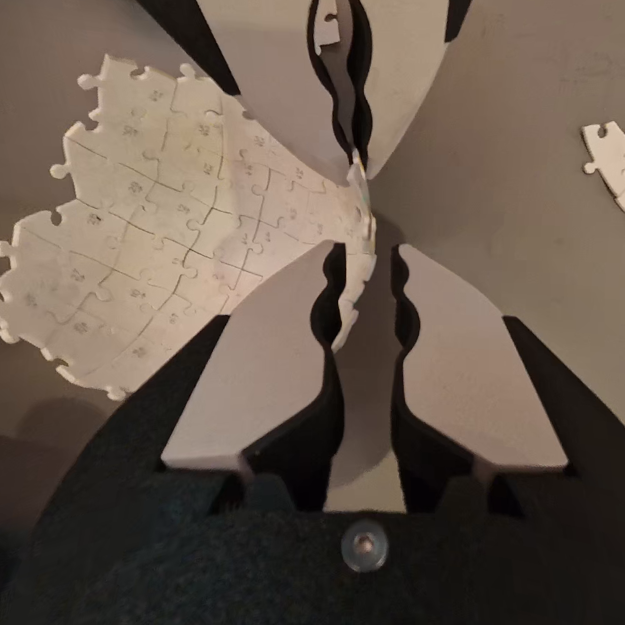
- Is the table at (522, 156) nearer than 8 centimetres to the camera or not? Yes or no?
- no
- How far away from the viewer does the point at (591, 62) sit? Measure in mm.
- 172 millimetres
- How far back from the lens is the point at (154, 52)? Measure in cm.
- 21.6 centimetres
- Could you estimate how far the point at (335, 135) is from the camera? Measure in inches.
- 4.5 inches
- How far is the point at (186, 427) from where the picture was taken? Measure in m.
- 0.074 metres
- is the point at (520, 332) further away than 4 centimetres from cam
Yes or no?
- yes
